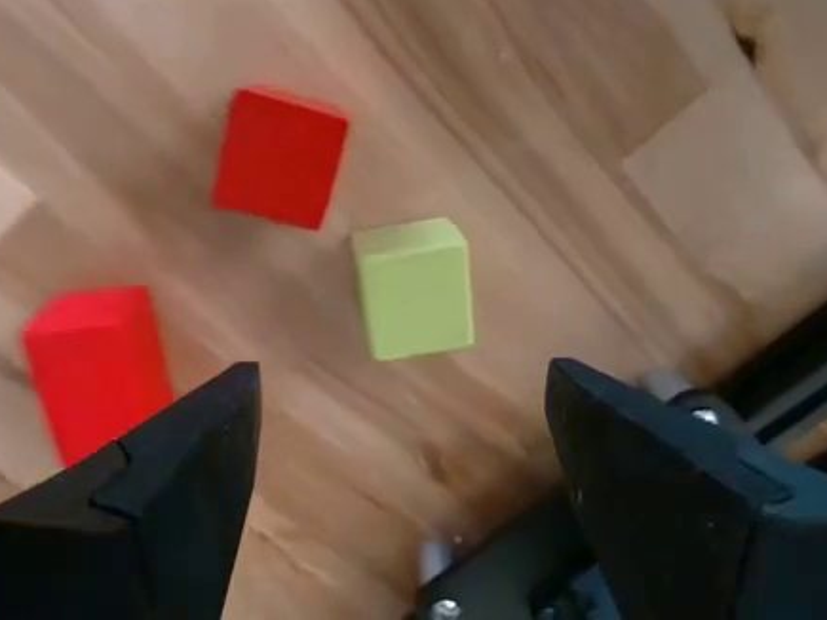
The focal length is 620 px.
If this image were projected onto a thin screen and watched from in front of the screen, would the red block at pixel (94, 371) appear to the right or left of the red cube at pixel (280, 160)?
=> left
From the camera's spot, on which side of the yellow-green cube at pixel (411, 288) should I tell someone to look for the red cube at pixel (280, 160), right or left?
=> left
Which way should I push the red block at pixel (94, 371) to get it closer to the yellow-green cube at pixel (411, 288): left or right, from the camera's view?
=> right
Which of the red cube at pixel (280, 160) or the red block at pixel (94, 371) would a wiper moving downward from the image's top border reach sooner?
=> the red cube
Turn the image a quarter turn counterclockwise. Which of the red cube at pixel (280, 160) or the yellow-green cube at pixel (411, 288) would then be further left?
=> the red cube
